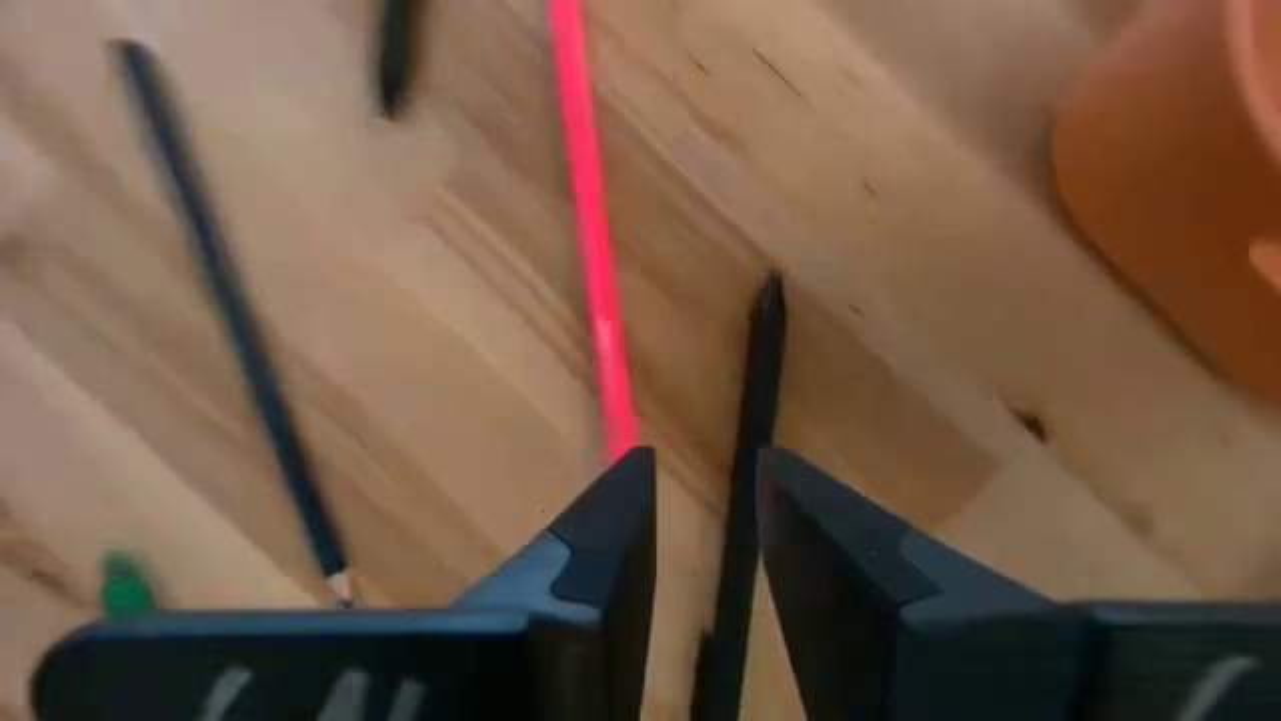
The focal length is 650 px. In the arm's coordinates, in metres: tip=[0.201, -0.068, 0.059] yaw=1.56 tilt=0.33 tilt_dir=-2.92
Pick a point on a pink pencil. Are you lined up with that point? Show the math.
Pink pencil: at (621, 427)
Where the gripper would land: (712, 419)
Offset right in the picture ≈ -0.025 m
Offset up in the picture ≈ -0.002 m
Picture right, in the arm's axes = (cos(yaw), sin(yaw)) = (cos(1.56), sin(1.56)) = (0.011, 1.000)
Picture up, in the arm's axes = (-sin(yaw), cos(yaw)) = (-1.000, 0.011)
Move = offset right × picture right + offset up × picture up = -0.025 × (0.011, 1.000) + (-0.002) × (-1.000, 0.011) = (0.002, -0.025) m
New position = tip + move = (0.201, -0.068) + (0.002, -0.025) = (0.203, -0.093) m
Length of the move = √(0.002² + (-0.025)²) = 0.025 m
Lined up (within 0.02 m)? 0.025 ≥ 0.02, so no
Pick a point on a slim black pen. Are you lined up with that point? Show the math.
Slim black pen: at (157, 113)
Where the gripper would land: (712, 419)
Offset right in the picture ≈ -0.161 m
Offset up in the picture ≈ 0.088 m
Picture right, in the arm's axes = (cos(yaw), sin(yaw)) = (cos(1.56), sin(1.56)) = (0.011, 1.000)
Picture up, in the arm's axes = (-sin(yaw), cos(yaw)) = (-1.000, 0.011)
Move = offset right × picture right + offset up × picture up = -0.161 × (0.011, 1.000) + 0.088 × (-1.000, 0.011) = (-0.090, -0.160) m
New position = tip + move = (0.201, -0.068) + (-0.090, -0.160) = (0.111, -0.228) m
Length of the move = √((-0.090)² + (-0.160)²) = 0.184 m
Lined up (within 0.02 m)? 0.184 ≥ 0.02, so no
